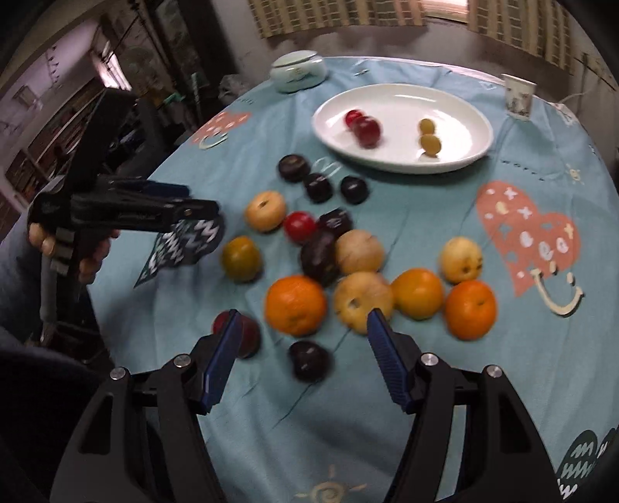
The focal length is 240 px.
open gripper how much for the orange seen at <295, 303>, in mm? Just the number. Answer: 46
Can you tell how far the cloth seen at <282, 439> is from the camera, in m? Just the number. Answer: 0.14
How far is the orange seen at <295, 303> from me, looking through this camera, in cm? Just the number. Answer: 16
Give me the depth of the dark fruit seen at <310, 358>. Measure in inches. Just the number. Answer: 6
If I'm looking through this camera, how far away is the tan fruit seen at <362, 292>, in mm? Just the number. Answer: 161
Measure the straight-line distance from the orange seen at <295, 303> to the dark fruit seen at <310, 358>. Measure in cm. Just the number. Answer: 4
